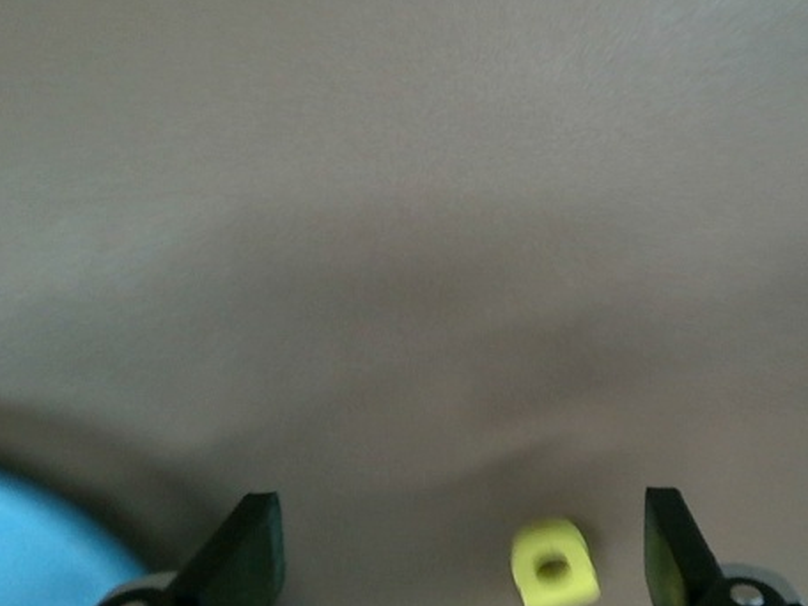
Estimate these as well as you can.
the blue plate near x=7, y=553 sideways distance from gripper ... left 14 cm
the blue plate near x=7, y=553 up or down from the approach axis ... down
